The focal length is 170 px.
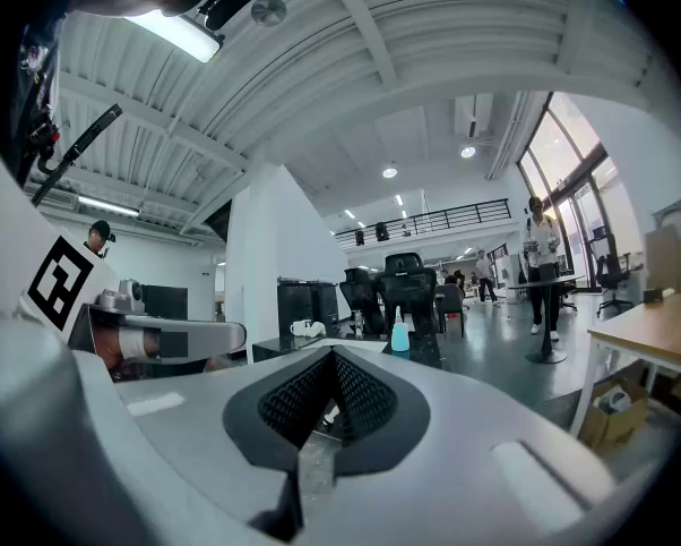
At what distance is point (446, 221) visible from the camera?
5.702 m

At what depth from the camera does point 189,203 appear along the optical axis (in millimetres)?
2343

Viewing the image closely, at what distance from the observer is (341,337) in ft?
3.546

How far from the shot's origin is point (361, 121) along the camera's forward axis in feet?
3.985

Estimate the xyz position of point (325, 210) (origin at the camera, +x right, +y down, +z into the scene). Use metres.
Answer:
(-0.729, -3.004, 7.835)

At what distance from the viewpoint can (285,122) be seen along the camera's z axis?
1.340m

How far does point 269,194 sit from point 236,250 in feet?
2.981

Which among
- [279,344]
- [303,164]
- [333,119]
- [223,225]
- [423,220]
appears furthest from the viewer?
[423,220]

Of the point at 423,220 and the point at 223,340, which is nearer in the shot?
the point at 223,340

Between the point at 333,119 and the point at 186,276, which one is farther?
the point at 186,276

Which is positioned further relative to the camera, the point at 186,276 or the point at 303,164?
the point at 303,164

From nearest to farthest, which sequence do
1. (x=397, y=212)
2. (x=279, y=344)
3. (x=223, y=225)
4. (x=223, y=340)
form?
(x=223, y=340) → (x=279, y=344) → (x=223, y=225) → (x=397, y=212)

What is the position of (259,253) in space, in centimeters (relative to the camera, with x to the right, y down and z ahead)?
(-73.2, -17.5, 145.3)

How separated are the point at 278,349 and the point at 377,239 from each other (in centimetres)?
658.6

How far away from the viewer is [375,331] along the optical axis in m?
1.837

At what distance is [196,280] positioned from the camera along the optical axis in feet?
12.042

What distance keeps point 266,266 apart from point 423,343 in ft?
4.510

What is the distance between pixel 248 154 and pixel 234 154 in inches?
6.70

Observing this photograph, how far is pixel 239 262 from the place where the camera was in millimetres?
1968

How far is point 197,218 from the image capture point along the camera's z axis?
2.522 meters

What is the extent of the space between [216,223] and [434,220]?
269.53 inches

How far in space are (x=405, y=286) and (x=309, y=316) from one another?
1276 mm

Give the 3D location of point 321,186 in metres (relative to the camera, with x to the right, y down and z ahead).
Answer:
(-0.779, -3.629, 6.645)
